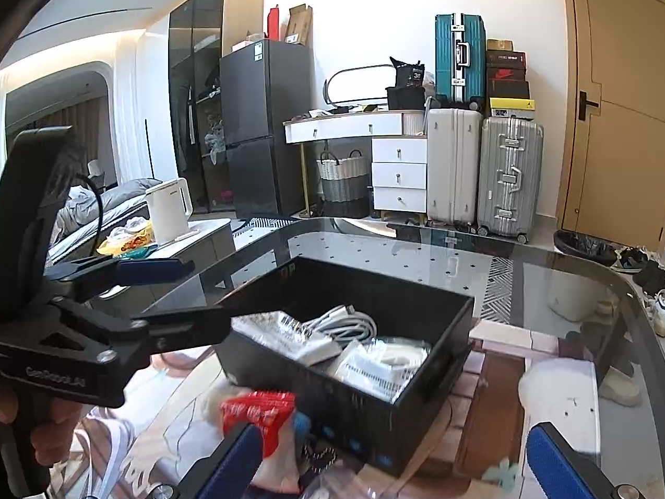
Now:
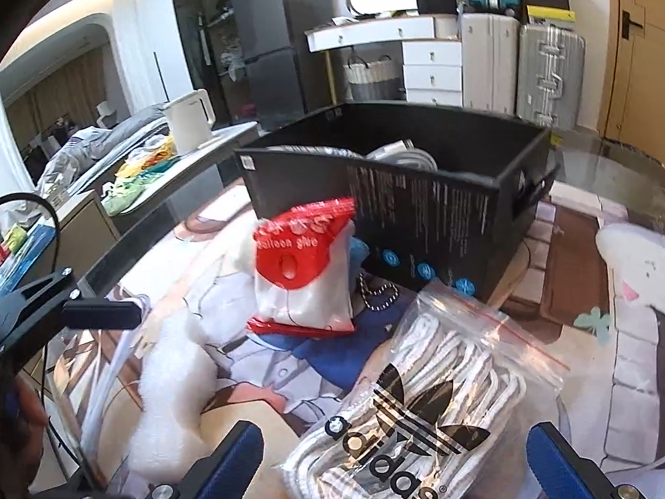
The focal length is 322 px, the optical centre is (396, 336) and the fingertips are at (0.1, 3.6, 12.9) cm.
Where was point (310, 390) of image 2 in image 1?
out of view
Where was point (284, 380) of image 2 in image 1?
out of view
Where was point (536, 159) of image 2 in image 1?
[458, 330]
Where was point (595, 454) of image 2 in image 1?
out of view
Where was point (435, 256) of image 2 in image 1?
[360, 437]
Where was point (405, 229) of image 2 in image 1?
[336, 416]
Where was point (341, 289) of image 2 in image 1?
[290, 459]
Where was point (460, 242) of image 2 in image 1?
[376, 433]
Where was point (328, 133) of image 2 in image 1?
[281, 296]
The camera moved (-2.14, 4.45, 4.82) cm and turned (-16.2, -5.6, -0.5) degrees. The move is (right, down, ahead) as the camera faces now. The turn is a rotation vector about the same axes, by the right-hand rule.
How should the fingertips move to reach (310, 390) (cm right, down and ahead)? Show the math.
Match in image 1: out of view, so can't triangulate
Depth by eye ≈ 14.4 cm
Right of the camera ≈ -4.0 cm
Down from the camera ≈ 2.5 cm
Offset = (right, down, depth) - fingertips = (-4.0, 2.5, 14.4) - (0.1, 3.6, 12.9) = (-4.1, -1.1, 1.5) cm
Would closing now pinch that exact spot? no
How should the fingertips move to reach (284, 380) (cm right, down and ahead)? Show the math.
Match in image 1: out of view, so can't triangulate
Depth by eye ≈ 14.8 cm
Right of the camera ≈ -5.4 cm
Down from the camera ≈ 2.1 cm
Offset = (right, down, depth) - fingertips = (-5.4, 2.1, 14.8) - (0.1, 3.6, 12.9) = (-5.5, -1.5, 1.9) cm
Would closing now pinch that exact spot? no
